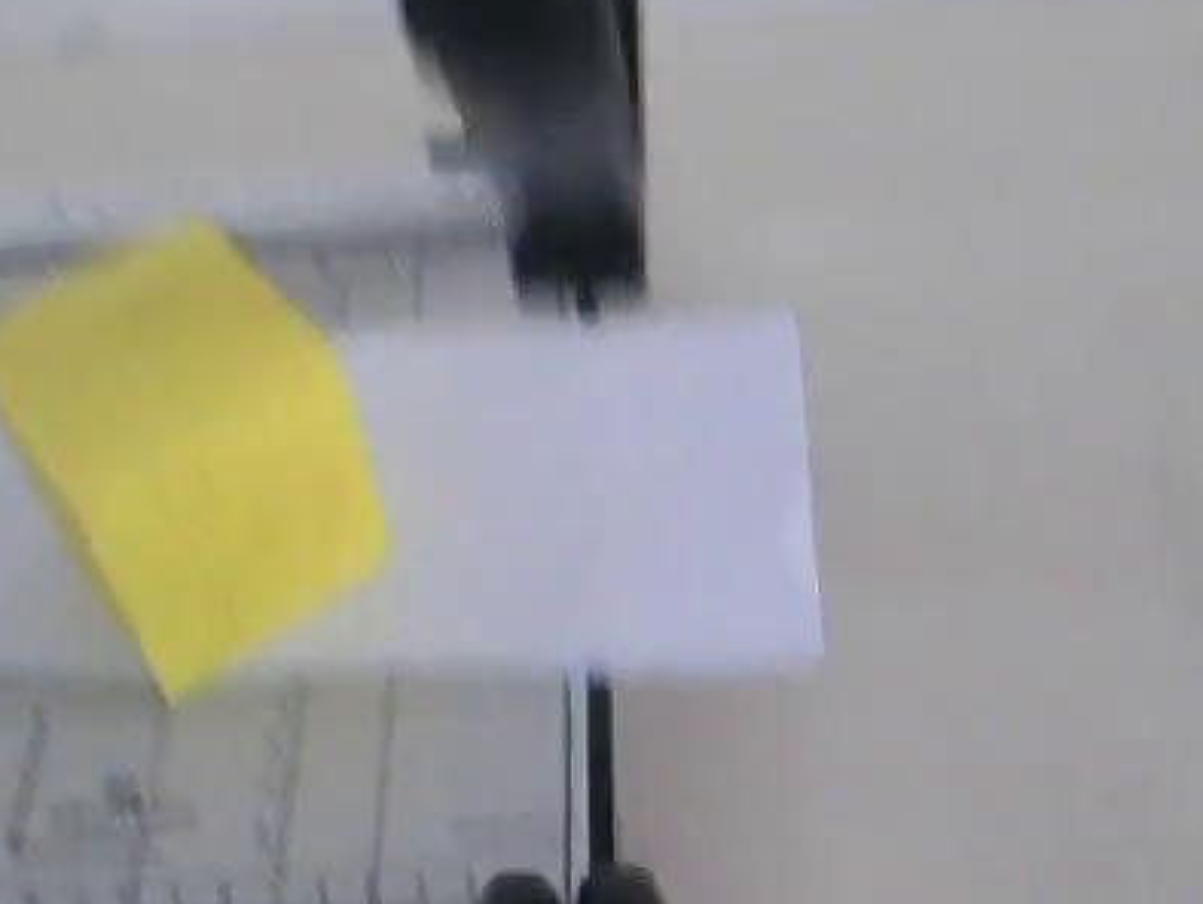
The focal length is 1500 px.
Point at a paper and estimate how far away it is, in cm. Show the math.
Position in the image: (175, 410)
Edge pixels: (98, 260), (294, 620)
Size in pixels = sqrt((294 - 98)^2 + (620 - 260)^2) = 410 px
Physical size: about 9.0 cm
Distance = focal length * physical size / size in pixels = 1500 * 9.0 / 410 = 32.9 cm
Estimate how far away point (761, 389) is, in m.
0.38
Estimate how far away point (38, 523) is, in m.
0.38
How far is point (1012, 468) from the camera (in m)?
0.41
